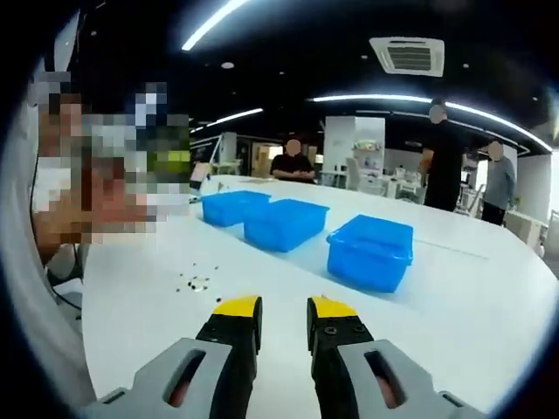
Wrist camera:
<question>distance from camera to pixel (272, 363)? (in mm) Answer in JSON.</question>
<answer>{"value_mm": 114}</answer>
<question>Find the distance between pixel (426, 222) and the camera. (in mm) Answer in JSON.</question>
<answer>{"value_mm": 504}</answer>
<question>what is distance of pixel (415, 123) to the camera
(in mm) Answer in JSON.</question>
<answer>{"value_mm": 3708}</answer>
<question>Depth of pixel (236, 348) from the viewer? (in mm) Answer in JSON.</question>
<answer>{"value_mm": 54}</answer>
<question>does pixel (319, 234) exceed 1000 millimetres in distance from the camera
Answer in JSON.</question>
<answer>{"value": false}</answer>
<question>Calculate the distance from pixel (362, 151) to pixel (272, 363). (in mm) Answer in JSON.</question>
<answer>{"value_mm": 4146}</answer>
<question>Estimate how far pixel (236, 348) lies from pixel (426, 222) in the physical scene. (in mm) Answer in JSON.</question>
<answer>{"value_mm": 685}</answer>
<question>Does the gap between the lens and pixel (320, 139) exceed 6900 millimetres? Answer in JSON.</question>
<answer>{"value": false}</answer>
